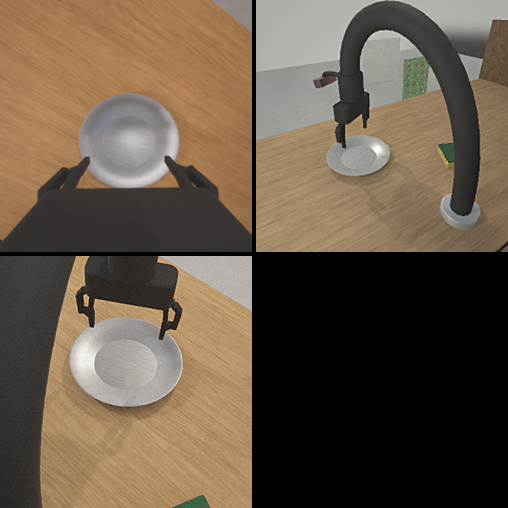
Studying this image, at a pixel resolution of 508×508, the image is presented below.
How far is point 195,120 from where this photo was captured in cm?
24.3

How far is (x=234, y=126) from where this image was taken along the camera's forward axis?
0.245 metres

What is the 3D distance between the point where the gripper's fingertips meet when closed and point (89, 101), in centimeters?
14.4

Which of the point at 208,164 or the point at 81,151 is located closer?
the point at 81,151

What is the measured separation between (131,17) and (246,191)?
460 mm

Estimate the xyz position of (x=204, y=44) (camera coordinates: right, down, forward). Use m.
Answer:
(0.148, -0.154, 0.214)

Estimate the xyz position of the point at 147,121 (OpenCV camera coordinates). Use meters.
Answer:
(0.045, -0.010, 0.238)

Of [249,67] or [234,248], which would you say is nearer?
[234,248]

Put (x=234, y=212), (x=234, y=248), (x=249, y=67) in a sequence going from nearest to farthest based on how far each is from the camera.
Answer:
1. (x=234, y=248)
2. (x=249, y=67)
3. (x=234, y=212)

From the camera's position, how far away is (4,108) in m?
0.238

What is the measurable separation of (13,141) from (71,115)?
0.481 ft

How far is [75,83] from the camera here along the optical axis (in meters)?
0.228

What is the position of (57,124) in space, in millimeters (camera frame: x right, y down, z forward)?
(-147, -3, 245)

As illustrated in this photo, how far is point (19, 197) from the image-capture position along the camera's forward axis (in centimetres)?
28.1

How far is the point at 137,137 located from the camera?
246 millimetres

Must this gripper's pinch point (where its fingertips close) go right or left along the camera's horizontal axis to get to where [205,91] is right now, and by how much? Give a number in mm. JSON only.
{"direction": "right", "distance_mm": 160}

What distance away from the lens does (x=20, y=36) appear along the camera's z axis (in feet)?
0.697

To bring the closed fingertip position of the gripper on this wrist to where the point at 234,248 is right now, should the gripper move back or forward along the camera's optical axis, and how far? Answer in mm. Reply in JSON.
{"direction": "back", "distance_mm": 122}

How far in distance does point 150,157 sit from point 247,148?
218 millimetres

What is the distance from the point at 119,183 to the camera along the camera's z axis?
0.831ft

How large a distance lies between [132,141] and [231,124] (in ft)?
0.710

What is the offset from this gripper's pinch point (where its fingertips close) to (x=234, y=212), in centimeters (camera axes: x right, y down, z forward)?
(27.4, 17.0, 12.1)

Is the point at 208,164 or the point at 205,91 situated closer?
the point at 205,91

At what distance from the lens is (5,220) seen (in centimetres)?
29.5

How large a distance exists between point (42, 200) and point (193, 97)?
271mm

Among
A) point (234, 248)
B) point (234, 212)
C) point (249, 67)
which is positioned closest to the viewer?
point (234, 248)

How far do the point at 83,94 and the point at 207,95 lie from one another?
253 millimetres
